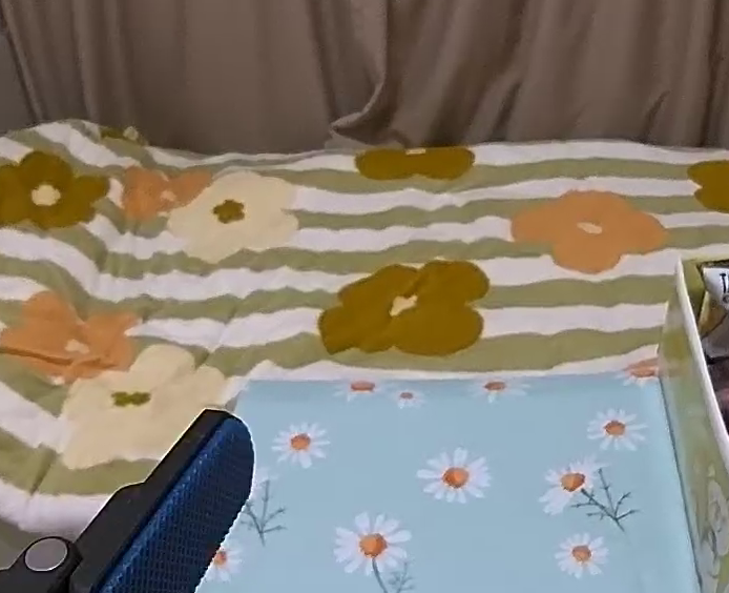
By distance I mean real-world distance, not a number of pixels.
Between pixel column 137, row 198 and pixel column 273, row 178, how far is it?
Answer:
Around 0.33 metres.
Tell me the distance between the camera and pixel column 442, row 82.
Answer:
Maybe 1.51 metres.
Estimate depth: pixel column 163, row 223.
Answer:
1.32 metres or so.
Determine whether pixel column 637, row 281 is positioned at a distance of less than 2 metres from the camera.
Answer:
Yes.
If you stretched a string from pixel column 650, row 476 straight to pixel column 163, row 223, how long would it be?
Answer:
Straight line: 1.10 metres.
Between pixel column 351, row 286 and pixel column 273, row 178, which is nearer the lens?
Answer:
Pixel column 351, row 286 is nearer the lens.
Need the closer of pixel column 650, row 476 and pixel column 137, row 198 to the camera.
Answer:
Going with pixel column 650, row 476.
